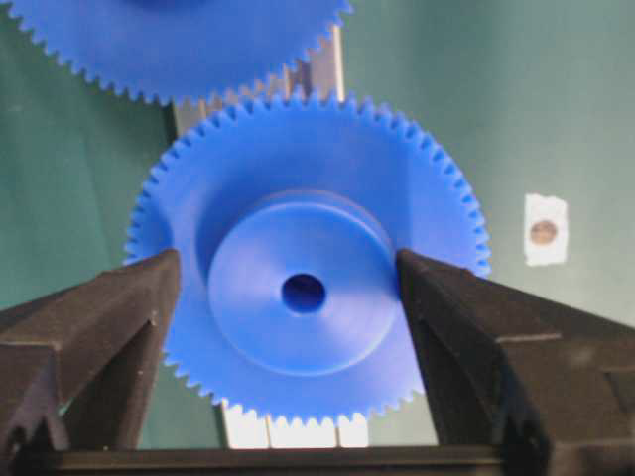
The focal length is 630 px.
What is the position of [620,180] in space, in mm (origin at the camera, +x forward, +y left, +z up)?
(264, -132, 22)

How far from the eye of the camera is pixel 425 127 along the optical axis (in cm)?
25.7

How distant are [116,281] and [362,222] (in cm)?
5.5

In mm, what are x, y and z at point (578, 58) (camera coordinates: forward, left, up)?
(246, -107, 69)

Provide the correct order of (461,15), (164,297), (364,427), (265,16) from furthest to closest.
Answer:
(364,427)
(461,15)
(265,16)
(164,297)

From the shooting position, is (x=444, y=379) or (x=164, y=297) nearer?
(x=444, y=379)

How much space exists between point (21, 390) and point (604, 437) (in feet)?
0.257

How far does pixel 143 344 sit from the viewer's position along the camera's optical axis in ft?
0.465

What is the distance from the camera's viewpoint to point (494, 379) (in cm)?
9.6

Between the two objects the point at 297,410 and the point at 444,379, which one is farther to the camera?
the point at 297,410

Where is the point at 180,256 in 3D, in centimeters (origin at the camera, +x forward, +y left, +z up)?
(17.1, 3.4, -0.6)

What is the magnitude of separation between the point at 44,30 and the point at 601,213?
0.228m

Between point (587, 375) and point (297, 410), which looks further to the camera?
point (297, 410)

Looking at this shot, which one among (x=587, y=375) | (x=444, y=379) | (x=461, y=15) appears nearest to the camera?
(x=587, y=375)

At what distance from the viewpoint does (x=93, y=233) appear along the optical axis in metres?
0.278

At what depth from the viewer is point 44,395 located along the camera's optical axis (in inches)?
3.81

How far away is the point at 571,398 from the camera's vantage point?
0.087 metres

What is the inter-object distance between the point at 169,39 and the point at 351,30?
0.079 meters

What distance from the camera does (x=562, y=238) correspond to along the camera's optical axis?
27.4cm

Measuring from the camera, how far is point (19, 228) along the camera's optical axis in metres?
0.278

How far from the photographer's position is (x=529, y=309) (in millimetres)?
109

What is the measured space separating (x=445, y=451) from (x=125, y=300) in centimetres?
7.1

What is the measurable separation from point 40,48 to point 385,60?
0.448ft
